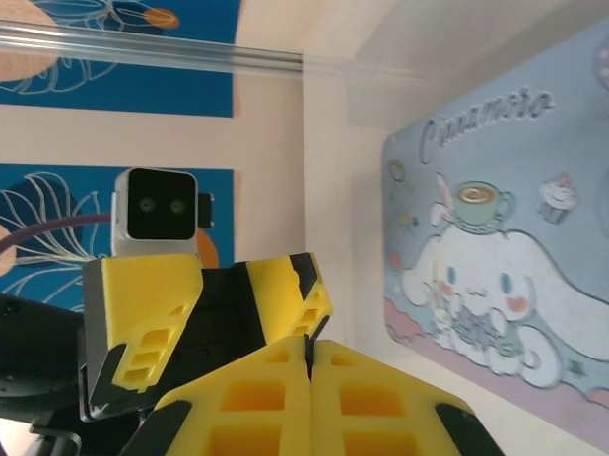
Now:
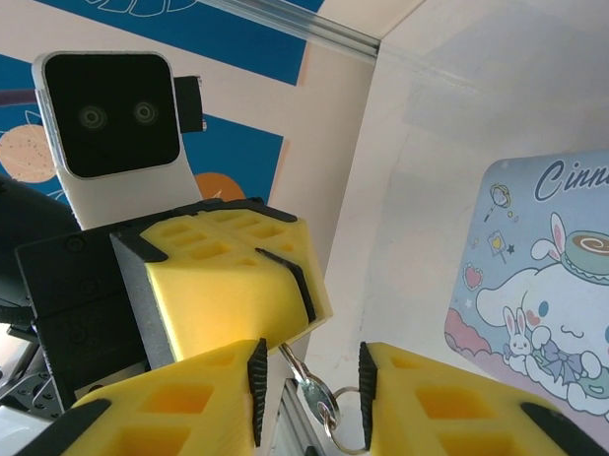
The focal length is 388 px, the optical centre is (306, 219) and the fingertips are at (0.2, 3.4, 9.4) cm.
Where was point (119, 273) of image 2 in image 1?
out of view
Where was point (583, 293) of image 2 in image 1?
[476, 247]
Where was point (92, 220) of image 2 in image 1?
out of view
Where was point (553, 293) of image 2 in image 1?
[454, 257]
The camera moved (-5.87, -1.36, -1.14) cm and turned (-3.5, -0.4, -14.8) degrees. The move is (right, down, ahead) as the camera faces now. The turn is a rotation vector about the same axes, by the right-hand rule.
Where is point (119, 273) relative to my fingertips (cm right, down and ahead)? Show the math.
Same point in image 1: out of view, so can't triangulate
Depth ~ 13.8 cm
Right of the camera = (x - centre x) * depth / focal length = (119 - 306) * 13.8 / 388 = -6.7 cm
Down from the camera = (y - centre y) * depth / focal length = (273 - 219) * 13.8 / 388 = 1.9 cm
From the fingertips = (right, down, depth) - fingertips = (-6.7, 1.9, 13.8) - (0.2, 3.4, 9.4) = (-6.9, -1.5, 4.4) cm
Is that point where the fingertips would close? no
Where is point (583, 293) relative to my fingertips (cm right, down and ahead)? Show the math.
Same point in image 1: (476, 247)
Lens distortion: small
Corrected for the turn = (476, 247) rotated by (3.5, 0.4, 14.8) degrees = (468, 266)
Shift in x = 468 - 583 = -115 px
Pixels from centre = 468 - 306 = 162 px
Depth = (focal length * move right - pixels from centre * move ahead) / shift = (388 * (-5.87) - 162 * (-1.14)) / (-115) = (-2277.56 - (-184.68)) / (-115) = -2092.88 / (-115) = 18.2 cm
Right of the camera ~ 13.2 cm
Down from the camera ~ 3.5 cm
From the fingertips = (right, down, depth) - fingertips = (13.2, 3.5, 18.2) - (0.2, 3.4, 9.4) = (13.0, 0.1, 8.8) cm
Is that point where the fingertips would close? no
